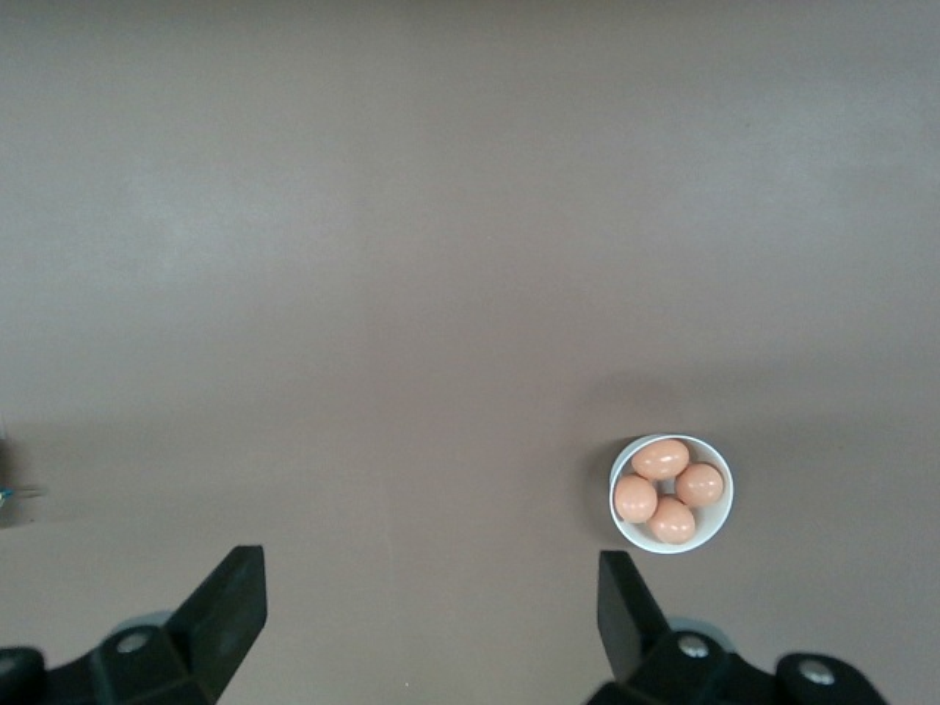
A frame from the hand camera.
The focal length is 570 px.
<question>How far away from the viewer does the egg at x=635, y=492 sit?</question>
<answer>0.532 m</answer>
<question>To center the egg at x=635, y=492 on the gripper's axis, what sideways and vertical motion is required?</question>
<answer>Right: 0.166 m, then down: 0.112 m</answer>
